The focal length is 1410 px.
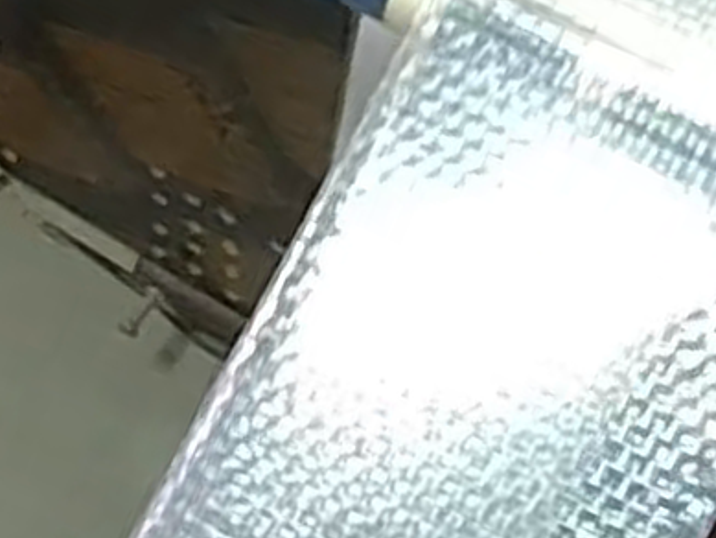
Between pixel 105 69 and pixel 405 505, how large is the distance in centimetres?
66.6

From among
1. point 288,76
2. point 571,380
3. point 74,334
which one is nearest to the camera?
point 571,380

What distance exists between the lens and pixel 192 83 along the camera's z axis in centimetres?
116.0

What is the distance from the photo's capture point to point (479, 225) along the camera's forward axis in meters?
0.654

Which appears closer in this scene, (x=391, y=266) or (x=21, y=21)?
(x=391, y=266)

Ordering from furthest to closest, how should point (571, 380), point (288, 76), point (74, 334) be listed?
1. point (74, 334)
2. point (288, 76)
3. point (571, 380)

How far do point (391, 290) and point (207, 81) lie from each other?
0.532 metres

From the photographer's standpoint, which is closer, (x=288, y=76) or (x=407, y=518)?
(x=407, y=518)

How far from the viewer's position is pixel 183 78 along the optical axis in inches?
45.79

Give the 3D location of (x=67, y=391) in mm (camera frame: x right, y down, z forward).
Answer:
(-299, 126, 1427)

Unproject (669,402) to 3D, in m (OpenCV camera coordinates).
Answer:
(0.137, 0.059, 0.631)

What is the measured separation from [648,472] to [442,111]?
18.9cm

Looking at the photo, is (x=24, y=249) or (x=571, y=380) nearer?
(x=571, y=380)

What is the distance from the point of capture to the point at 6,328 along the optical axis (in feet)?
4.818

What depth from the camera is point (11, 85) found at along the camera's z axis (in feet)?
4.163

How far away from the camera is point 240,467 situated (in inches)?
25.72

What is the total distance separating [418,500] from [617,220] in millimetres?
155

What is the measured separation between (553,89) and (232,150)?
0.554 m

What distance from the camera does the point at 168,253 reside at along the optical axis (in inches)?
51.23

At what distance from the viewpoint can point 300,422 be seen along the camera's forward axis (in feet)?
2.143

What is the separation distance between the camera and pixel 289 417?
25.76 inches

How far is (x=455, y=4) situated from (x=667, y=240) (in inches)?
5.88

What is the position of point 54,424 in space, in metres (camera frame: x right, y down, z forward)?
(-0.310, 0.159, 1.417)
